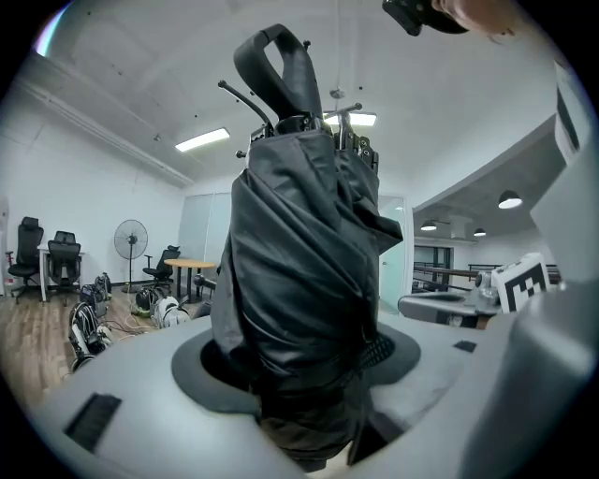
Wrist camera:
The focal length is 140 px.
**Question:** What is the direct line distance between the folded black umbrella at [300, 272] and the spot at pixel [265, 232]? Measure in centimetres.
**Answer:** 2.9 centimetres.

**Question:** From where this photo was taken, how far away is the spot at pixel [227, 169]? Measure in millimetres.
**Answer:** 3203 millimetres.

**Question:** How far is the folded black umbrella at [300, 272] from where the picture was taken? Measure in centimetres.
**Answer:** 7.2 centimetres.

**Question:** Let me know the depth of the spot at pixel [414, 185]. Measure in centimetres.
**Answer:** 250.4 centimetres.

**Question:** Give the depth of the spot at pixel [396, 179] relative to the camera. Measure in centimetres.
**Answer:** 261.4 centimetres.

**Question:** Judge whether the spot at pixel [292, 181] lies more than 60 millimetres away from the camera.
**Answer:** Yes.

